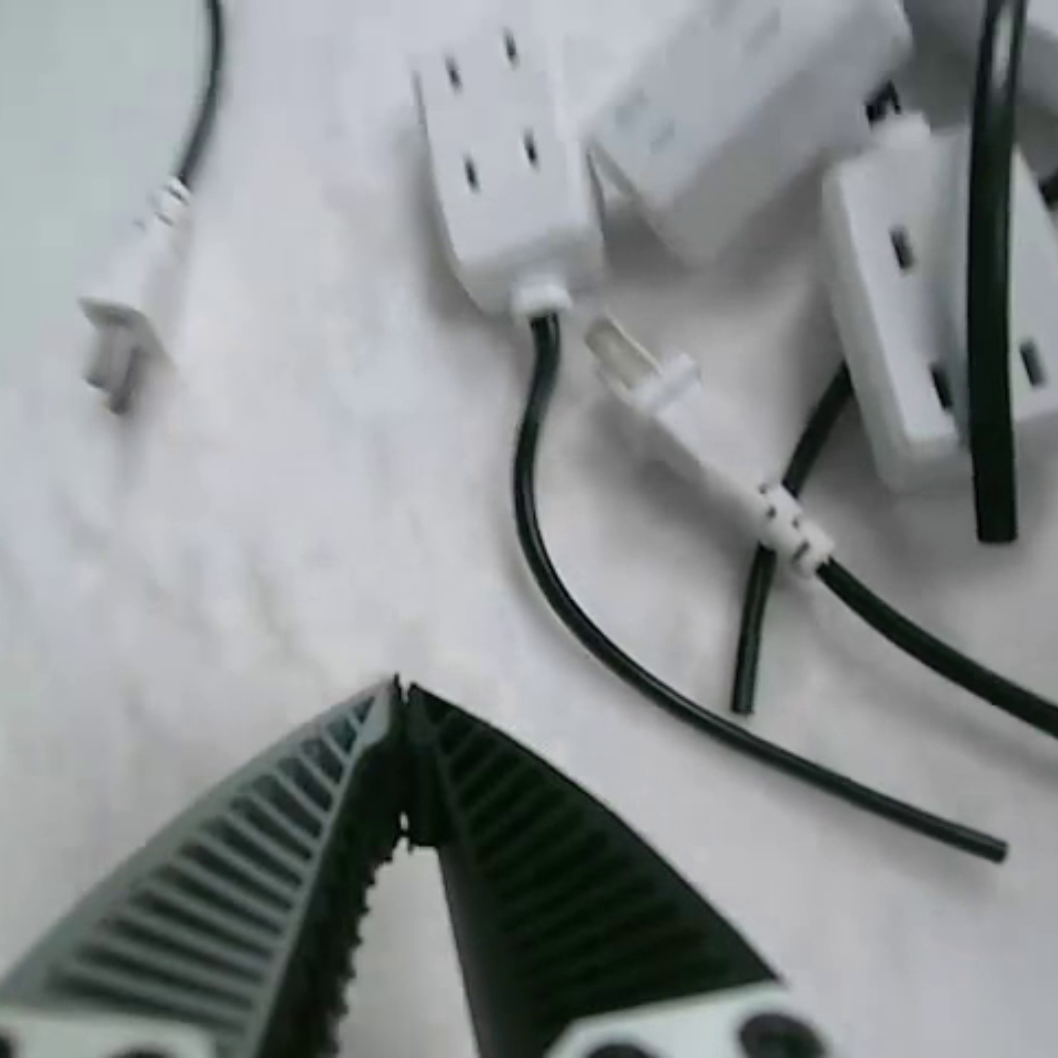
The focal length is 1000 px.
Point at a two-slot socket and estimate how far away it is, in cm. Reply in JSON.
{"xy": [501, 153], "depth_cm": 16.6}
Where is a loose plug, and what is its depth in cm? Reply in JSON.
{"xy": [124, 327], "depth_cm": 18.3}
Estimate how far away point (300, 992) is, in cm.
8.6
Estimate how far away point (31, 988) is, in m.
0.085
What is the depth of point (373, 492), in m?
0.177
